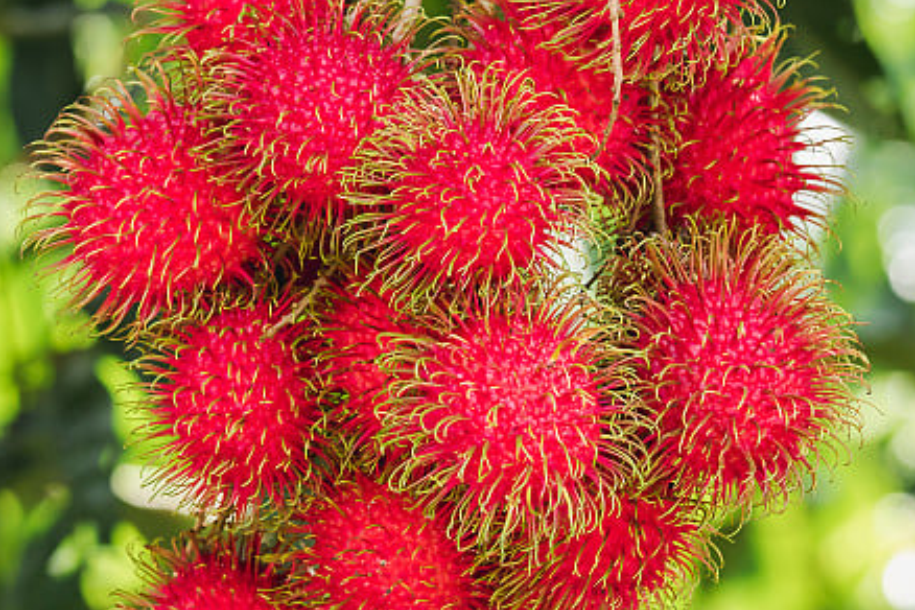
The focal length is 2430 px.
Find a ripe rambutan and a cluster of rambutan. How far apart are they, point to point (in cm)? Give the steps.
Ripe rambutan: at (740, 364), depth ~ 49.9 cm
Cluster of rambutan: at (454, 291), depth ~ 50.2 cm
Offset in the image plane ~ 6.0 cm
Depth offset = 50.2 - 49.9 = 0.3 cm
Distance = sqrt(offset in the image plane**2 + depth offset**2) = sqrt(6.0**2 + 0.3**2) = 6.0 cm
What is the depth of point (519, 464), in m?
0.482
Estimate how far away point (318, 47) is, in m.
0.497
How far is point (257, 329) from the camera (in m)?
0.505
